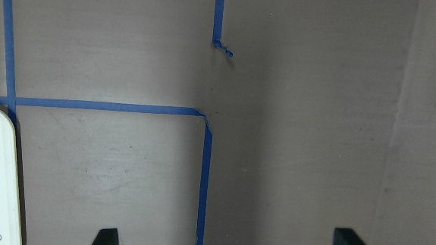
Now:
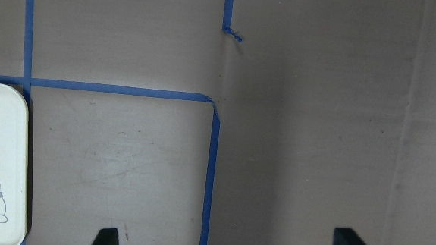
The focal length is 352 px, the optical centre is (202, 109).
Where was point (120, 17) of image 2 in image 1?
[106, 32]
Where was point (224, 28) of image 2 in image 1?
[214, 41]
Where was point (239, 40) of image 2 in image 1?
[230, 53]
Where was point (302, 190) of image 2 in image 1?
[294, 198]
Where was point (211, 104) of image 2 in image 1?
[203, 117]
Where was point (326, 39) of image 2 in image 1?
[318, 49]
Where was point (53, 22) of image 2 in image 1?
[35, 39]
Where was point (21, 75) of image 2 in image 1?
[5, 95]
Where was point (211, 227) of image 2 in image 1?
[206, 236]
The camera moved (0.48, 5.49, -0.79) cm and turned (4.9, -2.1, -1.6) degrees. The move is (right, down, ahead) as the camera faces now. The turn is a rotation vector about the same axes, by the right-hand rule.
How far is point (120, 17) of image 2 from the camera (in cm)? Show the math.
Same point in image 1: (106, 32)
Lens distortion: small
With the camera's turn undone = (106, 32) rotated by (-4.9, 2.1, 1.6) degrees = (123, 61)
Disparity in y = 61 - 17 = 44 px
Pixels from centre = 61 - 109 = -48 px
Depth = (focal length × move down - pixels from centre × move ahead) / disparity = (352 × 5.49 - (-48) × (-0.79)) / 44 = (1932.48 - 37.92) / 44 = 1894.56 / 44 = 43.1 cm
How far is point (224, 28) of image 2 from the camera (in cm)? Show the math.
Same point in image 1: (214, 41)
Lens distortion: small
With the camera's turn undone = (214, 41) rotated by (-4.9, 2.1, 1.6) degrees = (228, 72)
Disparity in y = 72 - 28 = 44 px
Pixels from centre = 72 - 109 = -37 px
Depth = (focal length × move down - pixels from centre × move ahead) / disparity = (352 × 5.49 - (-37) × (-0.79)) / 44 = (1932.48 - 29.23) / 44 = 1903.25 / 44 = 43.3 cm
